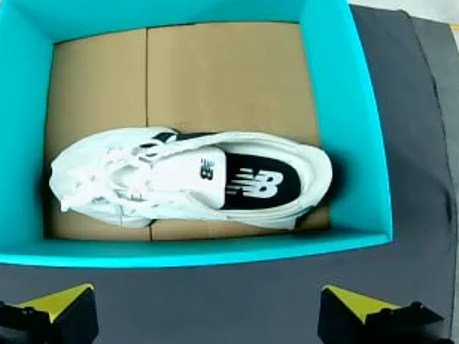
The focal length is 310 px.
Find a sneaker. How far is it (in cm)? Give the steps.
Pixel: (121, 176)
Opposite edges: (190, 218), (191, 135)
Size in the image = sqrt((191 - 190)^2 + (218 - 135)^2) = 83 px
True size: about 7.3 cm
Depth = focal length * true size / size in the image = 310 * 7.3 / 83 = 27.3 cm
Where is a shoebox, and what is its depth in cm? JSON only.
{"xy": [237, 37], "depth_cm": 38.3}
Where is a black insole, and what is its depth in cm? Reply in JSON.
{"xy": [261, 182], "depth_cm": 31.3}
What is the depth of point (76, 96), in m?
0.380
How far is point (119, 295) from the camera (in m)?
0.353
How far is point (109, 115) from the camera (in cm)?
37.6
